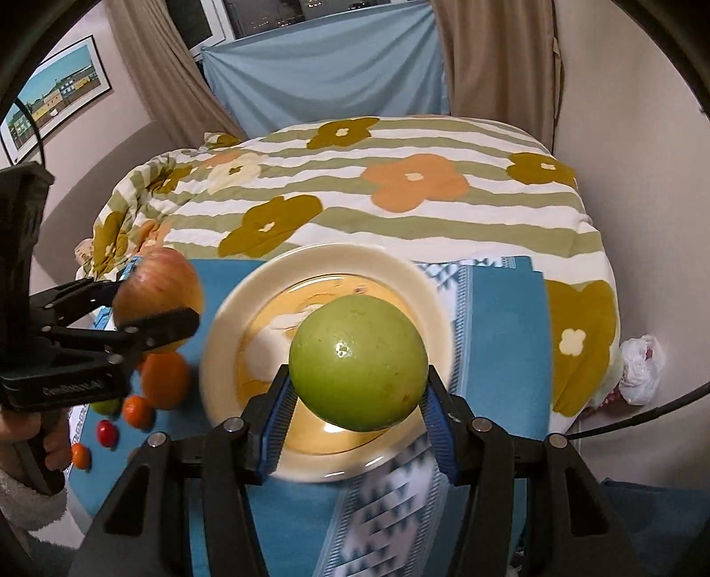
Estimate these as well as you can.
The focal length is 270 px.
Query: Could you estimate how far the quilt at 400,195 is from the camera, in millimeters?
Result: approximately 631 millimeters
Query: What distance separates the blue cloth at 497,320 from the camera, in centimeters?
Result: approximately 20 centimeters
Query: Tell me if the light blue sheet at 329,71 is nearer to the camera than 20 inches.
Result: nope
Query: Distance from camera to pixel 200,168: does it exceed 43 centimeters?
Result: yep
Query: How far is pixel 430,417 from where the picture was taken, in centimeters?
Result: approximately 9 centimeters
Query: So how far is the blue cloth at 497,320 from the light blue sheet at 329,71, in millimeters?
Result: approximately 1468 millimeters
